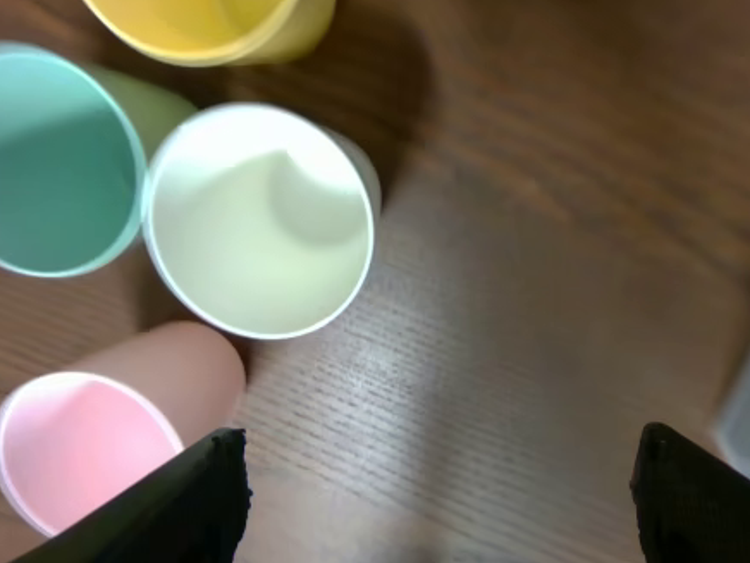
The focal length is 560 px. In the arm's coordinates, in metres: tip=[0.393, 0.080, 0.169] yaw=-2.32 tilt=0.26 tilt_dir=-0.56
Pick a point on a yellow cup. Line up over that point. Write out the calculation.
Yellow cup: at (209, 6)
Where the gripper would land: (445, 255)
Gap right in the image: about -0.103 m
Gap up in the image: about 0.109 m
Image right, in the arm's axes = (cos(yaw), sin(yaw)) = (cos(-2.32), sin(-2.32)) = (-0.681, -0.732)
Image up, in the arm's axes = (-sin(yaw), cos(yaw)) = (0.732, -0.681)
Move = gap right * image right + gap up * image up = -0.103 * (-0.681, -0.732) + 0.109 * (0.732, -0.681) = (0.150, 0.001) m
Goal = tip + move = (0.393, 0.080) + (0.150, 0.001) = (0.543, 0.081) m
Length of the move = sqrt(0.150^2 + 0.001^2) = 0.150 m
Lined up before moving (within 0.02 m)? 0.150 >= 0.02, so no
